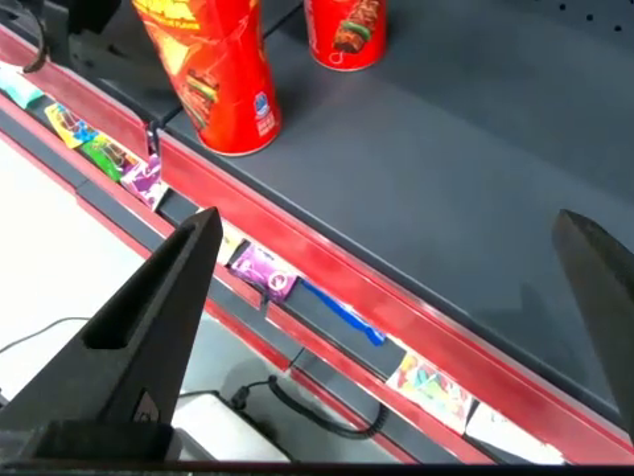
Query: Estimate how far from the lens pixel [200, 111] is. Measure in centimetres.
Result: 29.5 centimetres
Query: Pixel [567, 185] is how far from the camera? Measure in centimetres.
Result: 29.6 centimetres
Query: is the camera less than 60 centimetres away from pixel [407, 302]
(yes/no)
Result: yes
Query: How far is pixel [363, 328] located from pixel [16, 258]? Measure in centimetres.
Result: 123.4 centimetres
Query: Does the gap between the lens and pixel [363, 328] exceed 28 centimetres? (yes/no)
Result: yes
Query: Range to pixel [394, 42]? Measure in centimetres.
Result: 38.0 centimetres
